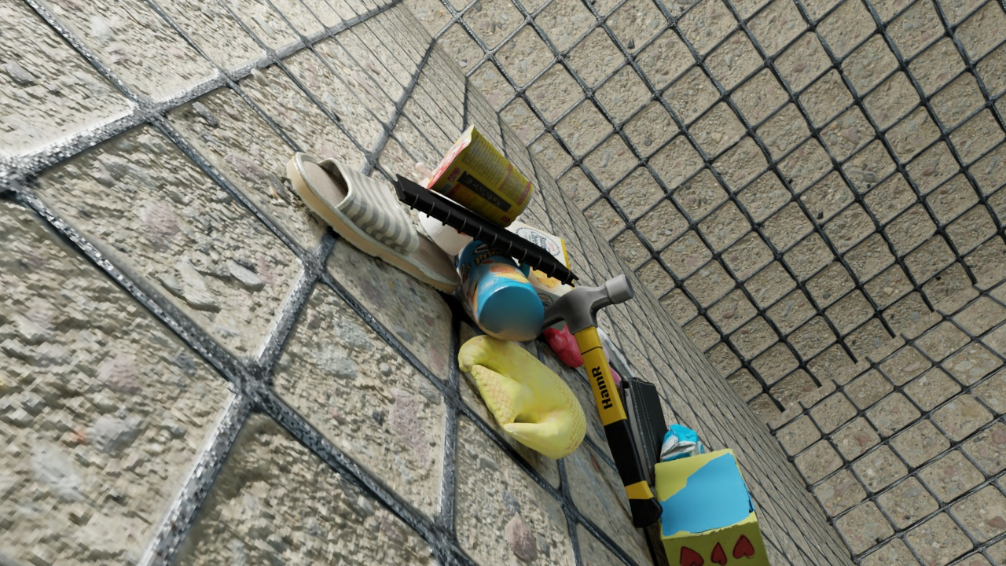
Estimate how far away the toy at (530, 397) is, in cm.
79.4
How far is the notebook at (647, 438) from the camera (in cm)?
115.0
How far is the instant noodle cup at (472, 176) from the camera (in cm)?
92.0
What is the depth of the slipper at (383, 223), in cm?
80.3
